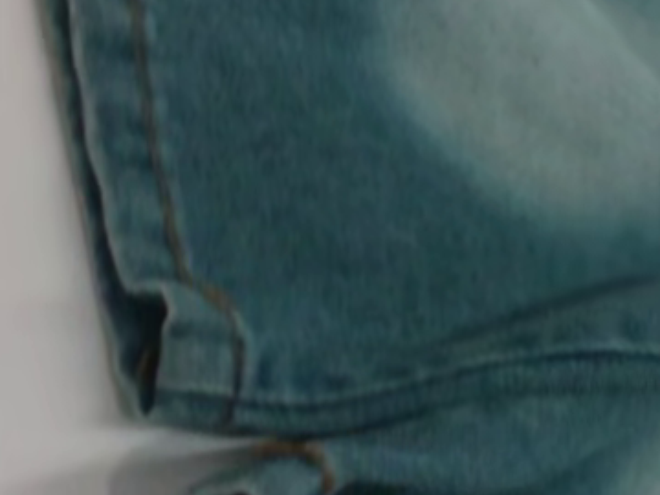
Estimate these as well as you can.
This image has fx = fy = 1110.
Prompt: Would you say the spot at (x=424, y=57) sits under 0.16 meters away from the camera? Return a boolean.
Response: False

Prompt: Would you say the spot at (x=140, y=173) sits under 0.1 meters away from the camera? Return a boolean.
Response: False

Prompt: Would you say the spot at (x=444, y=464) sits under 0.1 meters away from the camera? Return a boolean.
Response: False

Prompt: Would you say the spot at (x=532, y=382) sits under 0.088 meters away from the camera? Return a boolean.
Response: False

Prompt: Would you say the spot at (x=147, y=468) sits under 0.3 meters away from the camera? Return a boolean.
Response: True

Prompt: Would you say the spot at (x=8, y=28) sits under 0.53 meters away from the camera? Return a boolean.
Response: True

